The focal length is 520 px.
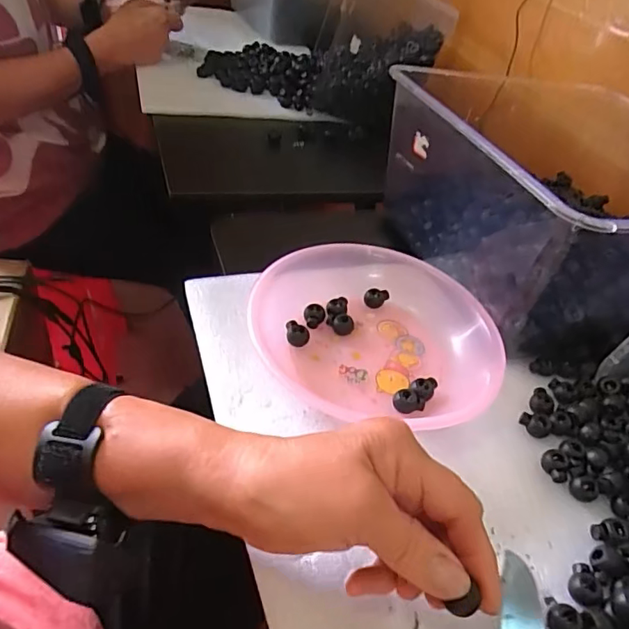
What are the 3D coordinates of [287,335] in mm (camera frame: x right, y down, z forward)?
(-21, 17, 408)

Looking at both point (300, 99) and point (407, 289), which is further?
point (300, 99)

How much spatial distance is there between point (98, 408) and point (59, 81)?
59.3cm

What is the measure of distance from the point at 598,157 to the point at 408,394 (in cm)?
45.4

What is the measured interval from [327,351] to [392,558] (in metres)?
0.197

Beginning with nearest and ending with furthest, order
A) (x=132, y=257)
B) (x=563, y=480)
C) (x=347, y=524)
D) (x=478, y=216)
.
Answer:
(x=347, y=524), (x=563, y=480), (x=478, y=216), (x=132, y=257)

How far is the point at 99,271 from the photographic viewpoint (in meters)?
0.965

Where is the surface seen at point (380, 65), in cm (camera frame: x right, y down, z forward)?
(9.4, -35.8, 74.8)

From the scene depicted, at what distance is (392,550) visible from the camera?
0.758ft

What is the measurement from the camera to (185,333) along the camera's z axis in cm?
103.1

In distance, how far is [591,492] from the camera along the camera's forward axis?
1.125ft

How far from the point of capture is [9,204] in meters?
0.781

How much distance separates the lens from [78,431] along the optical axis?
0.899 feet

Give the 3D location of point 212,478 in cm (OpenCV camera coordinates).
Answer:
(-4.8, 7.7, 24.6)

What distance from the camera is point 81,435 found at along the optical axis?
273mm

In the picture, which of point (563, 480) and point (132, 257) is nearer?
point (563, 480)

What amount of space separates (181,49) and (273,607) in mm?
869

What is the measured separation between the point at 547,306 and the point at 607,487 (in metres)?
0.141

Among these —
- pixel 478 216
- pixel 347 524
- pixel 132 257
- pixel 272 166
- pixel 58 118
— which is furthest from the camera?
pixel 132 257

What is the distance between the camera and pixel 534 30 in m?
0.748

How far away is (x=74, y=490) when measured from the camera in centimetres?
27.2

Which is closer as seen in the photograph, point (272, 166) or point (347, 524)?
point (347, 524)

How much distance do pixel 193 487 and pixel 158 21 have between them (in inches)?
28.95
